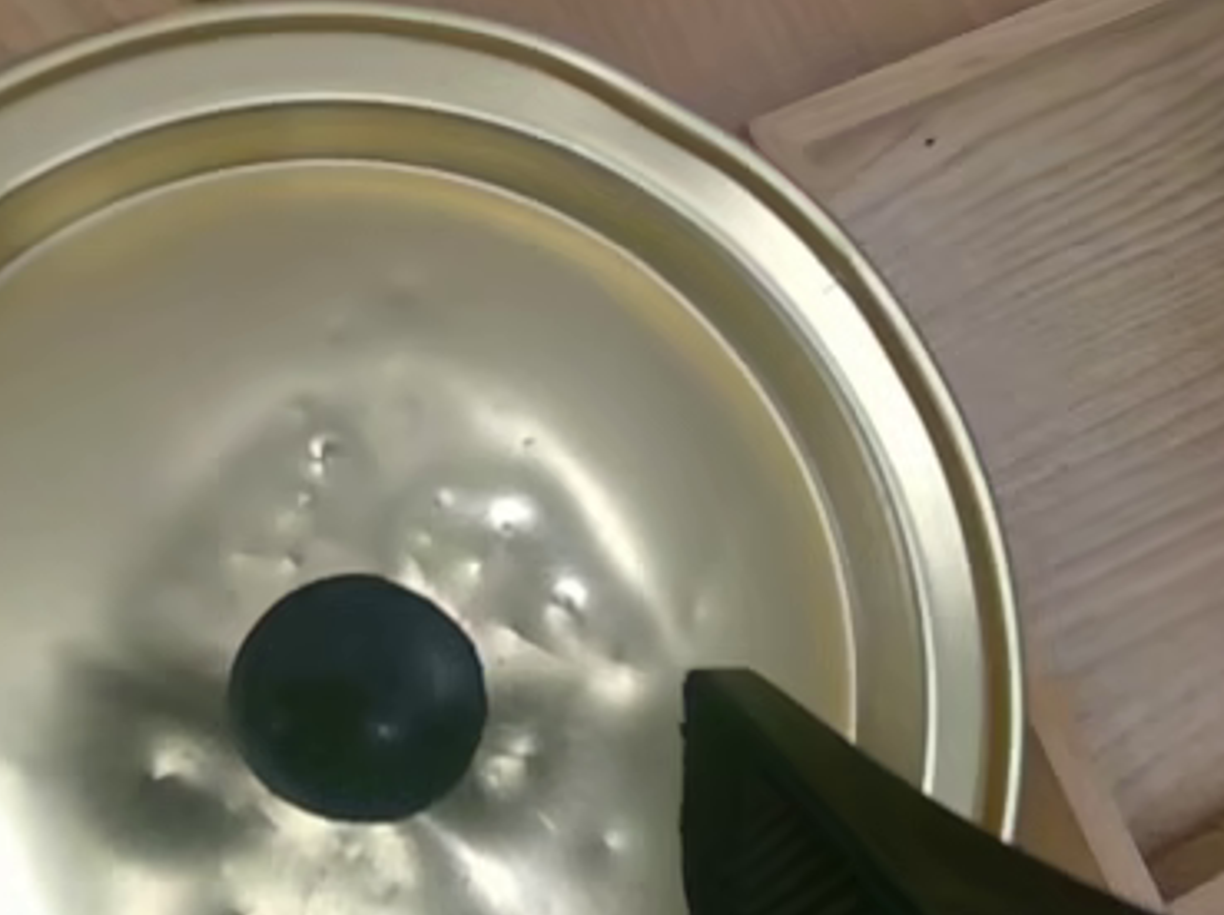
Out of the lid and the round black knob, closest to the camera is the round black knob.
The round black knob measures 1.1 inches across.
